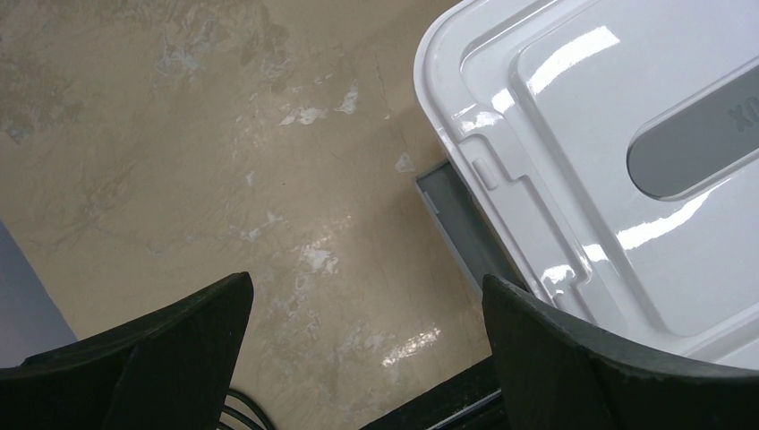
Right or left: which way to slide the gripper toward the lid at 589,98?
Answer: right
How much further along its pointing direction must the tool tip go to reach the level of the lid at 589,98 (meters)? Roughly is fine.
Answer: The lid at 589,98 is 0.07 m ahead.
